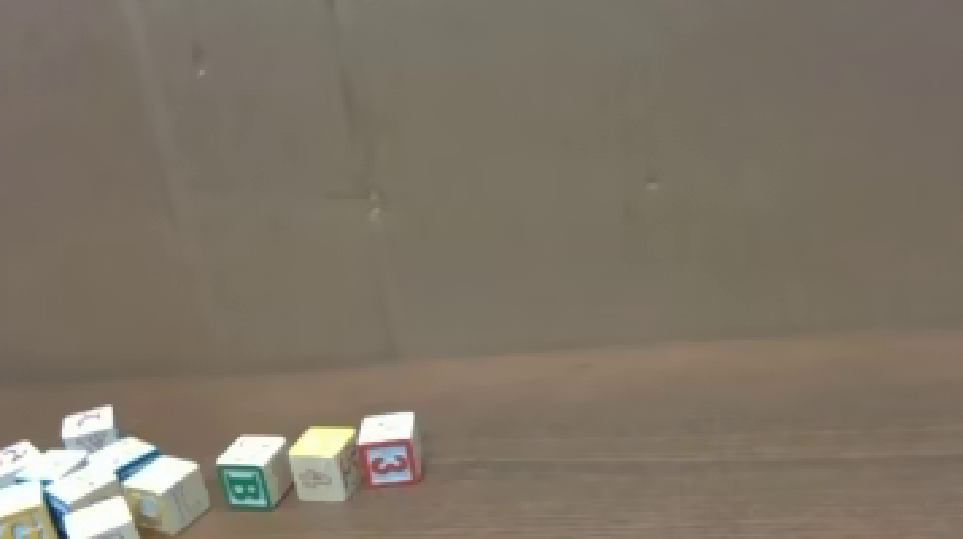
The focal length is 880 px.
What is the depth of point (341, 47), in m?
0.565
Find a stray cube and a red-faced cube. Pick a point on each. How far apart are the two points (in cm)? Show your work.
Stray cube: at (252, 464), depth: about 47.7 cm
Red-faced cube: at (389, 440), depth: about 48.0 cm
Difference across the image: about 7.6 cm
Depth difference = 48.0 - 47.7 = 0.3 cm
Straight-line distance = sqrt(difference across the image^2 + depth difference^2) = sqrt(7.6^2 + 0.3^2) = 7.6 cm
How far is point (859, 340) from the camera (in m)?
0.590
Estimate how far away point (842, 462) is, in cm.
46.0
